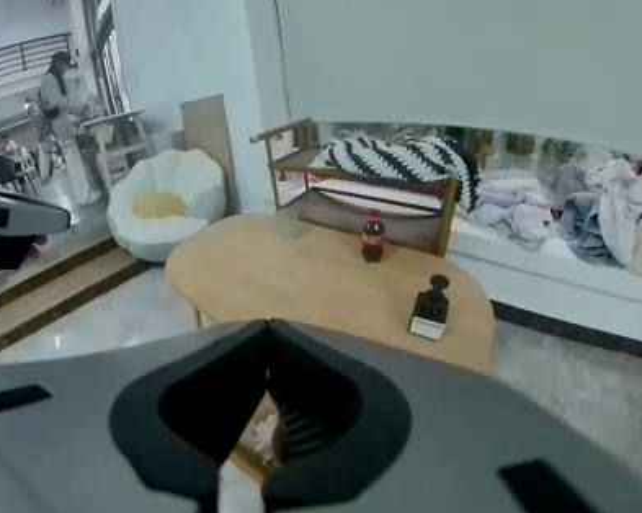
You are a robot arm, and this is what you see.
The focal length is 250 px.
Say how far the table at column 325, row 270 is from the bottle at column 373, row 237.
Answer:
165 millimeters
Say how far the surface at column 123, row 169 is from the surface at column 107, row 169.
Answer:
446 millimeters
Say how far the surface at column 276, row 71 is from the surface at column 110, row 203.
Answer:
1487 millimeters
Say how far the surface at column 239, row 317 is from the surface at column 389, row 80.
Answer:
1107 millimeters
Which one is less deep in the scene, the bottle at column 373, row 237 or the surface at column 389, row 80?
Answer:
the bottle at column 373, row 237
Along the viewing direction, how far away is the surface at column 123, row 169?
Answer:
1885 millimeters
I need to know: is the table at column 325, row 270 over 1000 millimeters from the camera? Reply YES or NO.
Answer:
NO
